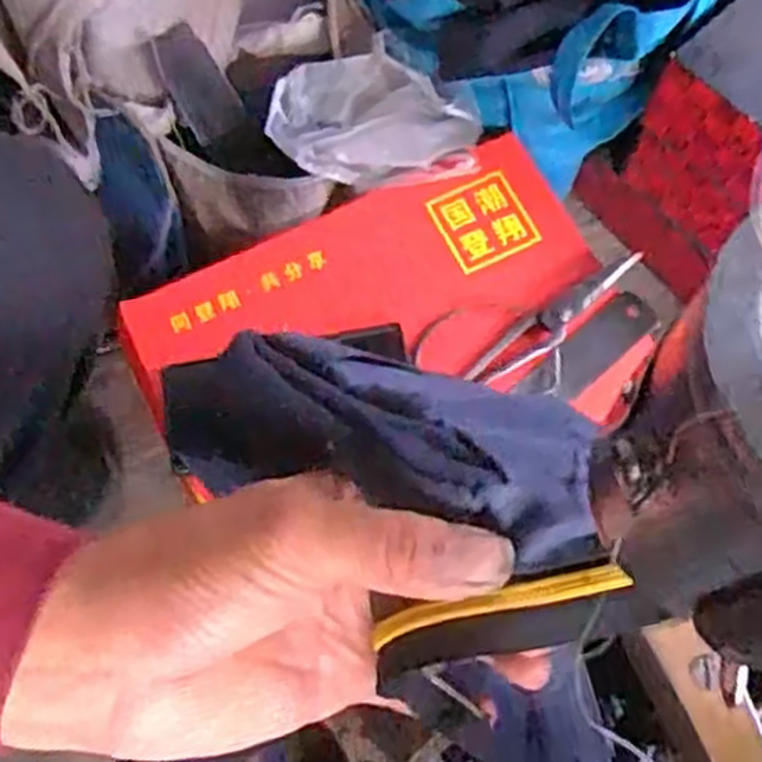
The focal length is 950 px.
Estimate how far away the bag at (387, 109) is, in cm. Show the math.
Edge pixels: (265, 126), (481, 127)
True span ≈ 15.6 cm
Span in the image = √((481 - 265)² + (127 - 126)²) = 216 px
Distance = focal length × true span / span in the image = 950 × 15.6 / 216 = 68.6 cm
